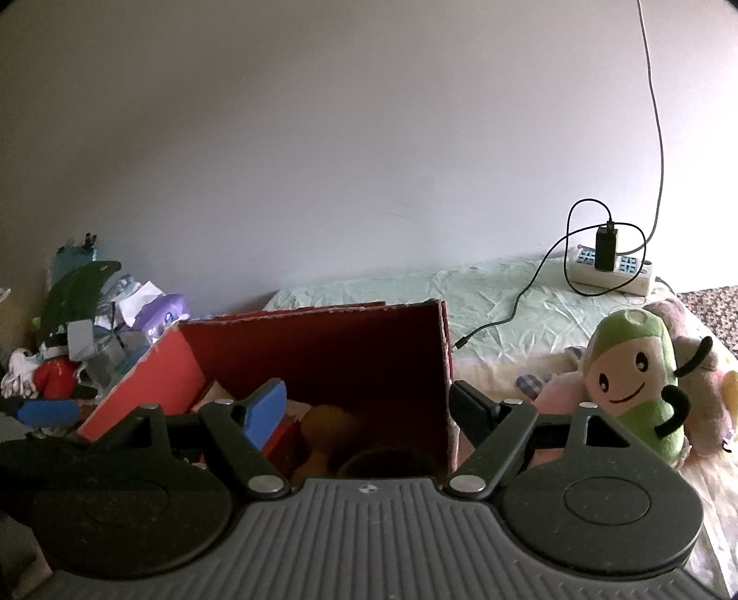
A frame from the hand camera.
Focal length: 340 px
Q1. Farther one, the point at (179,503) or the point at (611,320)?
A1. point at (611,320)

Q2. Farther one, the point at (163,337) or the point at (316,453)?
A2. point at (163,337)

Q3. How far from the camera would you say the point at (486,168) is, in inches? Leave out the unit.
A3. 22.4

Q4. Say the depth of the point at (506,66). Report lengths in inches. Leave out the unit.
A4. 18.6

Q5. Guess how far the point at (479,165) is from the lens. Report lengths in inches. Leave out the unit.
A5. 22.4

